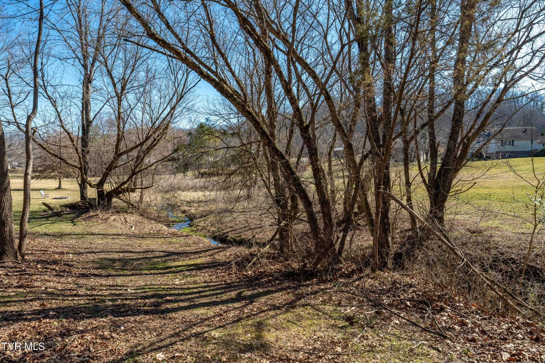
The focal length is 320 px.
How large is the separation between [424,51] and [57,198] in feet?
74.8

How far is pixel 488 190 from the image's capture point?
15.2 m

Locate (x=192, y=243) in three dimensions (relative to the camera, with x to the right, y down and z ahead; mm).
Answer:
(-2727, 2111, 10984)

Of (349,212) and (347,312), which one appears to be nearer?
(347,312)

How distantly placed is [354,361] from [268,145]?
12.9 feet

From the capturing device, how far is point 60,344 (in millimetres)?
3660

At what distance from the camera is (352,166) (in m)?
6.62

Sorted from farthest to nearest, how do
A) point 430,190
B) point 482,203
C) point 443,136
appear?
point 482,203, point 443,136, point 430,190

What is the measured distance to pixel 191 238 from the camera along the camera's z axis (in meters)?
11.8

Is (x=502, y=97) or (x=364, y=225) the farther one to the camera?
(x=364, y=225)

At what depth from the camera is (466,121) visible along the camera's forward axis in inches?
344

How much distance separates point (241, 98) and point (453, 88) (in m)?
4.27

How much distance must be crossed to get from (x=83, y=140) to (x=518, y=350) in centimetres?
1645

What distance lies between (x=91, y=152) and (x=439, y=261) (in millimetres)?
14638

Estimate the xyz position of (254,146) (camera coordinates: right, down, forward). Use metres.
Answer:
(-0.56, -1.09, 9.91)

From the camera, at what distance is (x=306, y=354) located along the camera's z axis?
12.0ft

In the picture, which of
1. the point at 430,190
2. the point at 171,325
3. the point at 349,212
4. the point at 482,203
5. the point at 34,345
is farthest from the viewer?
the point at 482,203

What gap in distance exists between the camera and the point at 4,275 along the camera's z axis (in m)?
5.79

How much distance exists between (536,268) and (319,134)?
7142 millimetres

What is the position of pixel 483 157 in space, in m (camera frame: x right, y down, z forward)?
(5.80, -0.65, 8.89)

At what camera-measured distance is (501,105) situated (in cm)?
753

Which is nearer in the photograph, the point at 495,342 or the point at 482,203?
the point at 495,342

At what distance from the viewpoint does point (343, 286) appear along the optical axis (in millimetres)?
5715
